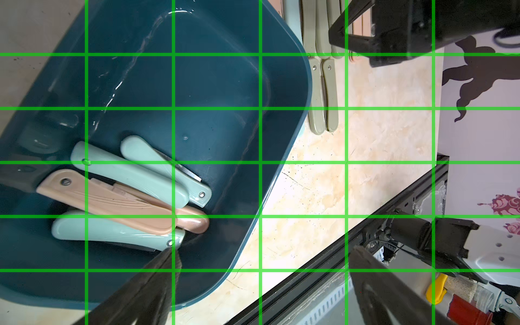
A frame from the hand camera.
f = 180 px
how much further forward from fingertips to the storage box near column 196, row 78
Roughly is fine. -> 5 inches.
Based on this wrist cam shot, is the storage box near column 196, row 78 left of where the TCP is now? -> Yes.
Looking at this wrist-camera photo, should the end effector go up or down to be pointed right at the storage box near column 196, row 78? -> Up.
